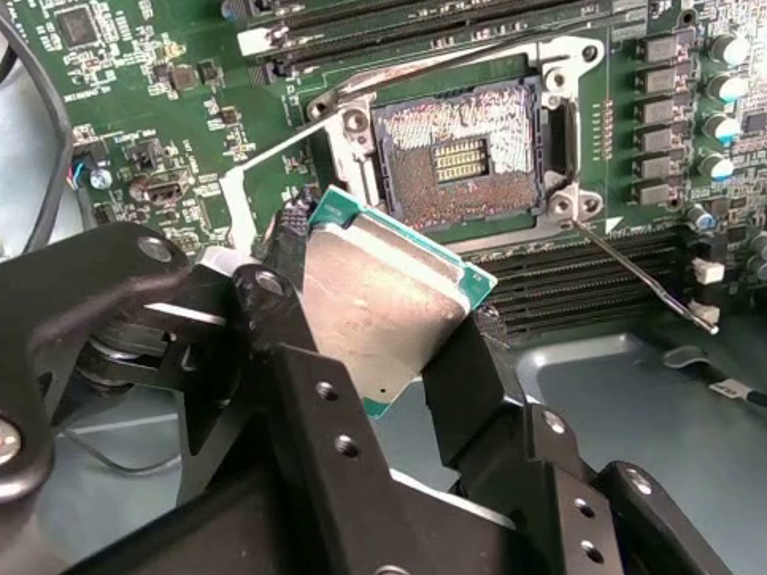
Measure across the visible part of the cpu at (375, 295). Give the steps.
Actual size ≈ 4.1 cm
Opposite edges: (306, 234), (437, 350)
Apparent size = √((437 - 306)² + (350 - 234)²) = 175 px
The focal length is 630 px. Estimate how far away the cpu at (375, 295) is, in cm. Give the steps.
Distance from the camera = focal length · actual size / apparent size = 630 · 4.1 / 175 = 14.8 cm
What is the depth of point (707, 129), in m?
0.22
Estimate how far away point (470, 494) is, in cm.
11.5
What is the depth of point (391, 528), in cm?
7.1
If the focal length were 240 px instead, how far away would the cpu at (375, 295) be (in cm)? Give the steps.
Distance from the camera = focal length · actual size / apparent size = 240 · 4.1 / 175 = 5.6 cm
